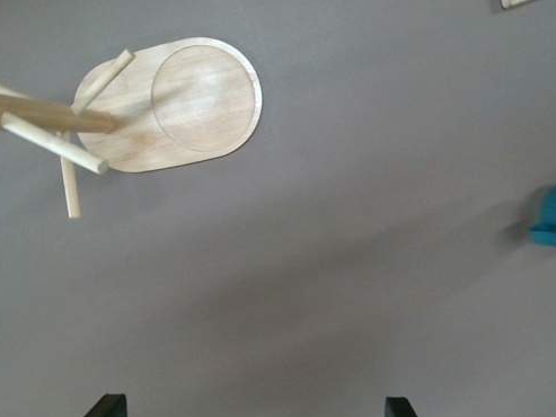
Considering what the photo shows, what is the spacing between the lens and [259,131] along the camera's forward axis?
0.531m

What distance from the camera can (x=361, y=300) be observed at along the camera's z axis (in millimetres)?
577

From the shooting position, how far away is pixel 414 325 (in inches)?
23.20

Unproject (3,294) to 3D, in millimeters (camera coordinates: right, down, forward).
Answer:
(-341, 108, 540)

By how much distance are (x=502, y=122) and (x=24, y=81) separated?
22.48 inches

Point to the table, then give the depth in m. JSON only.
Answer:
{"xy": [254, 414], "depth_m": 0.593}

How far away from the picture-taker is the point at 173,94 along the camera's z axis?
19.98 inches

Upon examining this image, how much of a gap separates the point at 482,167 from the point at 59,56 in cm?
52.3

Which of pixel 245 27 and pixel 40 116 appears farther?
pixel 245 27

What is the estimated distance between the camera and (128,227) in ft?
1.766

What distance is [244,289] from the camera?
56.2cm

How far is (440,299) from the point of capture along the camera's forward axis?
58.6 centimetres

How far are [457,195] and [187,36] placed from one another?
1.254 feet

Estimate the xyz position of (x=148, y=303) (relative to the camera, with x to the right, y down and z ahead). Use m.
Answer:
(-0.166, 0.123, 0.556)

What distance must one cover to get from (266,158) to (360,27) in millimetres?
186

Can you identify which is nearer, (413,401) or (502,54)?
(502,54)

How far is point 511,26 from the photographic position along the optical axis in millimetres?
533

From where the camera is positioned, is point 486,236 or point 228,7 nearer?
point 228,7
